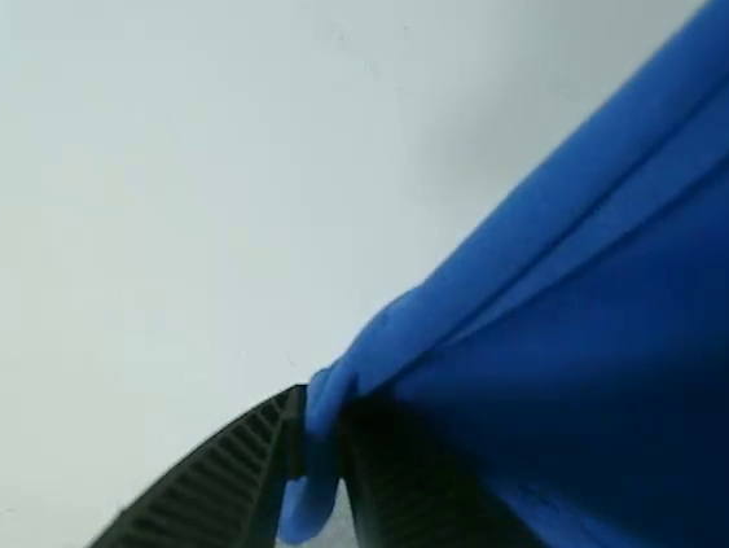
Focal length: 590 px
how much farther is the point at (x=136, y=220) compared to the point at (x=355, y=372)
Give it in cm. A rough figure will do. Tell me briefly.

Looks like 15 cm.

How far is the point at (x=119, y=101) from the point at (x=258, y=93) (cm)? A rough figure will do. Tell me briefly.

They're about 6 cm apart.

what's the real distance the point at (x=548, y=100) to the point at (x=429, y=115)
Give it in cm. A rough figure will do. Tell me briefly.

My estimate is 5 cm.

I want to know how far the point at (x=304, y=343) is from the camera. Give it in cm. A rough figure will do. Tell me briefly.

33 cm from the camera.

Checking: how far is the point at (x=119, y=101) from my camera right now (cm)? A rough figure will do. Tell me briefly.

Estimated at 27 cm.

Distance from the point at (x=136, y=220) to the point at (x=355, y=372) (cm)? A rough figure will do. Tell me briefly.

My estimate is 19 cm.

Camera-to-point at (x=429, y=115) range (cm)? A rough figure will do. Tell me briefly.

Roughly 28 cm.

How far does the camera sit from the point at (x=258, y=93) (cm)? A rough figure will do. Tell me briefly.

27 cm or so.

